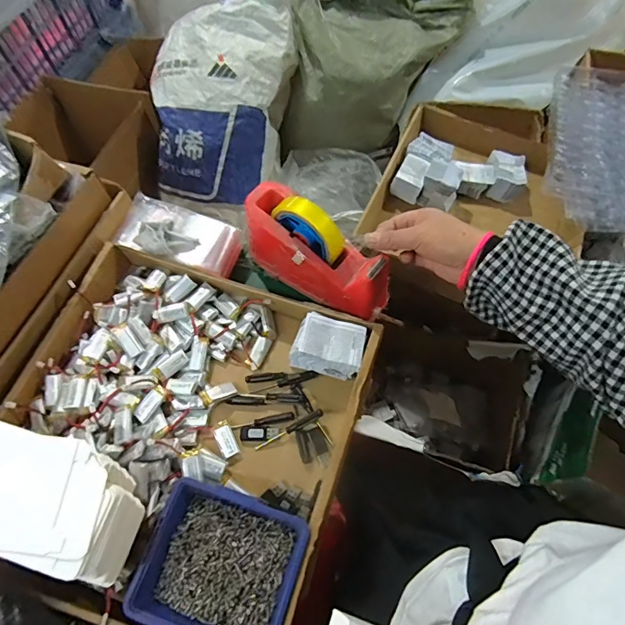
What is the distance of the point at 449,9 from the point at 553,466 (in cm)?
112.2

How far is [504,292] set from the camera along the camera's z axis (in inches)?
14.09

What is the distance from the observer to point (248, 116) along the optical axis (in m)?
1.110

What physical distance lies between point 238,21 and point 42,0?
573mm

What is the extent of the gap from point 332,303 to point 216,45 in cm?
88.7

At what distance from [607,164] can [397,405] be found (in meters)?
0.698

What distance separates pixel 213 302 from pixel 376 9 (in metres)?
1.061

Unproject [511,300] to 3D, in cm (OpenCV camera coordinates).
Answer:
(17.0, -1.1, 35.7)

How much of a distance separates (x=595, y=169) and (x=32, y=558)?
0.917 meters

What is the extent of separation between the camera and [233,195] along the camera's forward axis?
3.953 ft

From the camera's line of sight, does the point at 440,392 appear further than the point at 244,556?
Yes

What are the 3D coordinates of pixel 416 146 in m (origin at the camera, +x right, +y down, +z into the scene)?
(0.201, -0.319, 0.807)

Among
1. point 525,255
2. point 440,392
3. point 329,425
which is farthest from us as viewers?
point 440,392

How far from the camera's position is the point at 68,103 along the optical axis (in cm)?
124.5

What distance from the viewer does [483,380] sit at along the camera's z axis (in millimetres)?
1169

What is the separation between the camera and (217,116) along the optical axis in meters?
1.100

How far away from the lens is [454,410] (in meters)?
1.012

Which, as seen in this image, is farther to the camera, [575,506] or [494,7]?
[494,7]

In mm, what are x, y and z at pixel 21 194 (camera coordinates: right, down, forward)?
(-311, -125, 447)

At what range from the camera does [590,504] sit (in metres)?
0.796

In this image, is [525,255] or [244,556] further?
[244,556]

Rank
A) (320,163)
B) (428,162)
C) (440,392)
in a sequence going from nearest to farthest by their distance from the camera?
(428,162), (440,392), (320,163)

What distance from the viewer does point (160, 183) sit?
4.016 feet
